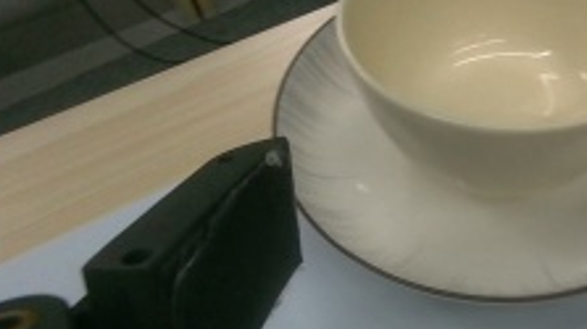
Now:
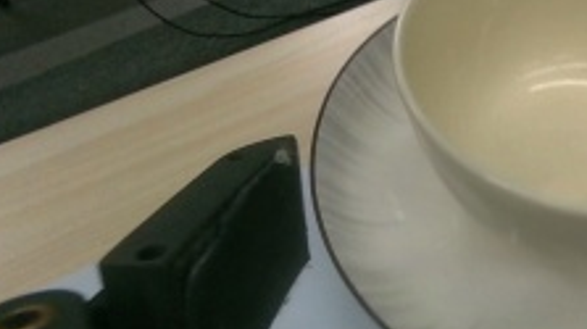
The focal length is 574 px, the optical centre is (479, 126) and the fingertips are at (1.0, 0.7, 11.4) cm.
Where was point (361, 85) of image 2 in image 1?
[316, 65]
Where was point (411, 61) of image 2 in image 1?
[353, 33]
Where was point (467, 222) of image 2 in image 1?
[413, 173]
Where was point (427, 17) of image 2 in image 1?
out of view
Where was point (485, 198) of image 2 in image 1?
[428, 138]
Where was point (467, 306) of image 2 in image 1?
[414, 234]
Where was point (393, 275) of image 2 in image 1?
[350, 214]
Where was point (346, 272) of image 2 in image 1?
[308, 209]
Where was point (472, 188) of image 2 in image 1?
[416, 132]
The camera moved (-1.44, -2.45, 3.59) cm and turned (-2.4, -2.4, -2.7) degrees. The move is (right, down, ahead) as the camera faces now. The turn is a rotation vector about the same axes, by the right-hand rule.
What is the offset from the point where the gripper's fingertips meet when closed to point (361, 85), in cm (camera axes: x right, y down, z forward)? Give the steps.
Match in image 1: (316, 65)
Lens distortion: small
With the camera's turn undone = (316, 65) rotated by (2.4, 2.4, 2.7) degrees = (344, 34)
Parallax in y = 34 − 85 = -51 px
Pixels from centre = 34 − 126 = -92 px
Depth = (focal length × move down − pixels from centre × move ahead) ÷ parallax = (574 × (-2.45) − (-92) × 3.59) ÷ (-51) = (-1406.3 − (-330.28)) ÷ (-51) = -1076.02 ÷ (-51) = 21.1 cm
Right of the camera = (x − centre x) × depth ÷ focal length = (361 − 479) × 21.1 ÷ 574 = -4.3 cm
Down from the camera = (y − centre y) × depth ÷ focal length = (85 − 126) × 21.1 ÷ 574 = -1.5 cm
From the fingertips = (right, down, depth) − fingertips = (-4.3, -1.5, 21.1) − (1.0, 0.7, 11.4) = (-5.3, -2.2, 9.7) cm
Is that point where the fingertips would close? no
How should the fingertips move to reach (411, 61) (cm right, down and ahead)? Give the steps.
Match in image 1: (353, 33)
Lens distortion: small
With the camera's turn undone = (353, 33) rotated by (2.4, 2.4, 2.7) degrees = (382, 4)
Parallax in y = 4 − 61 = -57 px
Pixels from centre = 4 − 126 = -122 px
Depth = (focal length × move down − pixels from centre × move ahead) ÷ parallax = (574 × (-2.45) − (-122) × 3.59) ÷ (-57) = (-1406.3 − (-437.98)) ÷ (-57) = -968.32 ÷ (-57) = 17.0 cm
Right of the camera = (x − centre x) × depth ÷ focal length = (411 − 479) × 17.0 ÷ 574 = -2.0 cm
Down from the camera = (y − centre y) × depth ÷ focal length = (61 − 126) × 17.0 ÷ 574 = -1.9 cm
From the fingertips = (right, down, depth) − fingertips = (-2.0, -1.9, 17.0) − (1.0, 0.7, 11.4) = (-3.0, -2.6, 5.6) cm
Is that point where the fingertips would close? no
